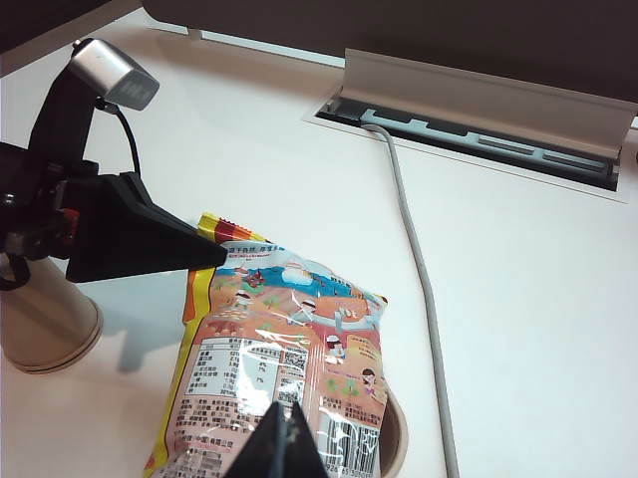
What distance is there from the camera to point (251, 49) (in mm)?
773

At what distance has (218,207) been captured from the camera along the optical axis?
497 mm

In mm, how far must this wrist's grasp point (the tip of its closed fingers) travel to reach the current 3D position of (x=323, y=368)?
158

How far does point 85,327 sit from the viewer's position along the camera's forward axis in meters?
0.38

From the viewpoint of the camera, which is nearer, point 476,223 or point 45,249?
point 45,249

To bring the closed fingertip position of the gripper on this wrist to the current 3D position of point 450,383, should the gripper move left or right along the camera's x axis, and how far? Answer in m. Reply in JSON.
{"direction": "right", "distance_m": 0.105}

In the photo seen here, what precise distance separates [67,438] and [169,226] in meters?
0.19

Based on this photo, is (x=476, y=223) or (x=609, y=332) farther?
(x=476, y=223)

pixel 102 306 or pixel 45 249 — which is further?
pixel 102 306

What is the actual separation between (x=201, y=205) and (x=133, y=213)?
0.24 meters

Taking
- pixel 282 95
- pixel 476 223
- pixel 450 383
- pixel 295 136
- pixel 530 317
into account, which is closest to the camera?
pixel 450 383

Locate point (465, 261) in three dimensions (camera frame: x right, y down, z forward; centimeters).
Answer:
(13.3, 2.3, 43.2)

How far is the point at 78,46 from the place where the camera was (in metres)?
0.24

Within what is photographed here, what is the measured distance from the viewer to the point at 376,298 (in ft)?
1.00

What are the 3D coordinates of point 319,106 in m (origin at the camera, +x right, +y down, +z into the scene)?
(-0.007, -0.185, 0.638)

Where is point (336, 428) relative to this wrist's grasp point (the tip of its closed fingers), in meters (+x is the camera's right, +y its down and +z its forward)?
(0.015, 0.061, 0.138)

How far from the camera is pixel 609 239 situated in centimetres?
44.5

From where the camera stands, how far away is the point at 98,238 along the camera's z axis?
0.26 m

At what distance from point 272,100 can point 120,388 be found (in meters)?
0.44

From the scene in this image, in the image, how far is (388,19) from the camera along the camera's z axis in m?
0.61

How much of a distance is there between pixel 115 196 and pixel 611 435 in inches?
14.25

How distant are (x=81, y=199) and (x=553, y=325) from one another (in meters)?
0.36

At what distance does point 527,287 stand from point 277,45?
58.8 centimetres

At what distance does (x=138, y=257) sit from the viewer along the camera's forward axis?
268 millimetres

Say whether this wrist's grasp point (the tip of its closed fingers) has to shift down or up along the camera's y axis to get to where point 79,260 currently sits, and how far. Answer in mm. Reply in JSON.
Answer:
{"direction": "up", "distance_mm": 24}

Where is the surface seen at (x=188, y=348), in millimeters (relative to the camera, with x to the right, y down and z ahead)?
(-77, 63, 258)

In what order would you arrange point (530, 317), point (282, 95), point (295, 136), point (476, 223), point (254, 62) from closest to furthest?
point (530, 317)
point (476, 223)
point (295, 136)
point (282, 95)
point (254, 62)
